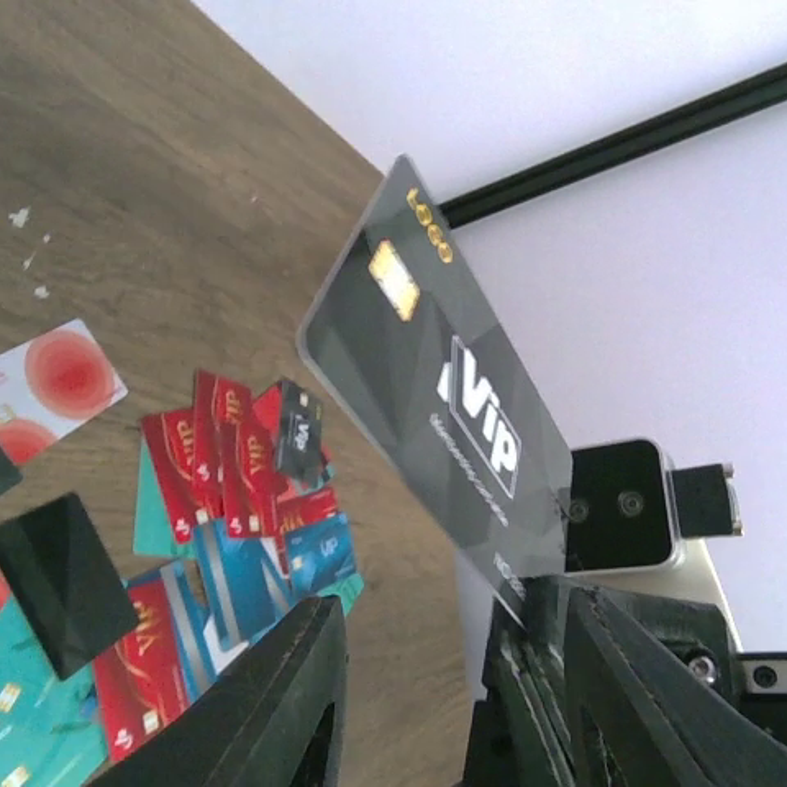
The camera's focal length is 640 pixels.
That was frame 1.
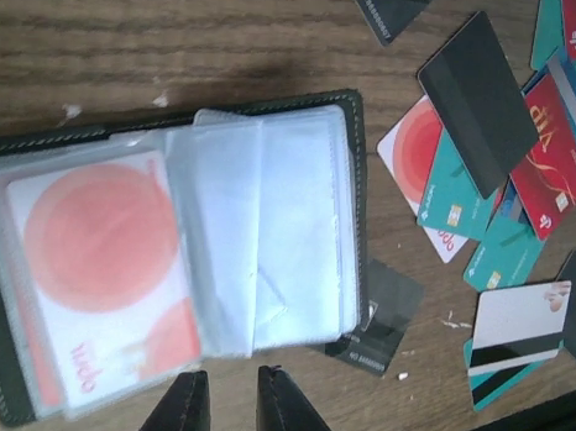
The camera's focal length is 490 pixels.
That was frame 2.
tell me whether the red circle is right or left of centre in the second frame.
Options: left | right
left

